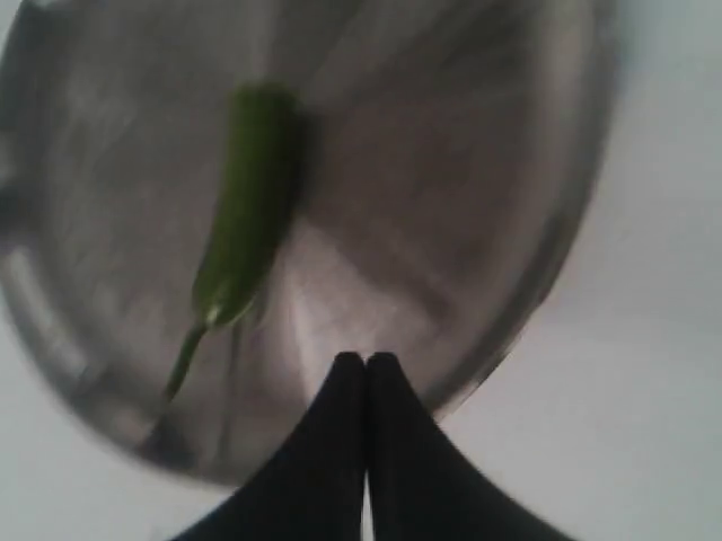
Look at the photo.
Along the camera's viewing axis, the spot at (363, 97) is 0.225 m out.
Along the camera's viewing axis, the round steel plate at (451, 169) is 0.215 m out.
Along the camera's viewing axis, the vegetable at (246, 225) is 0.217 m out.
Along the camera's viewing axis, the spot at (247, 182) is 0.213 m out.
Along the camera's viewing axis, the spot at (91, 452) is 0.267 m out.
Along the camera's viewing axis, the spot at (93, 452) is 0.267 m out.
